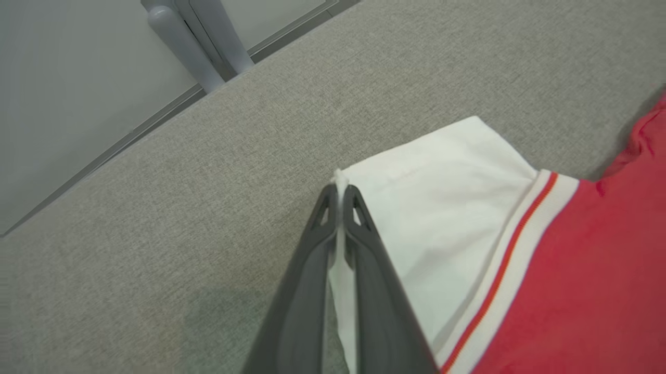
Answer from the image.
Given the point at (213, 246) and the point at (235, 37), return the one closer to the camera.
Answer:
point at (213, 246)
Given the point at (422, 279) and the point at (522, 102), return the one closer to the camera.
Answer:
point at (422, 279)
Given the point at (394, 243) and the point at (125, 193), return the one closer to the camera.
Answer:
point at (394, 243)
What's the depth to the point at (388, 118) (cm)? Round it. Digits only.
Answer:
16
Give the 3D distance separating the point at (522, 102) and the point at (213, 246). I need it in cm. Round it. Digits only.
Answer:
21
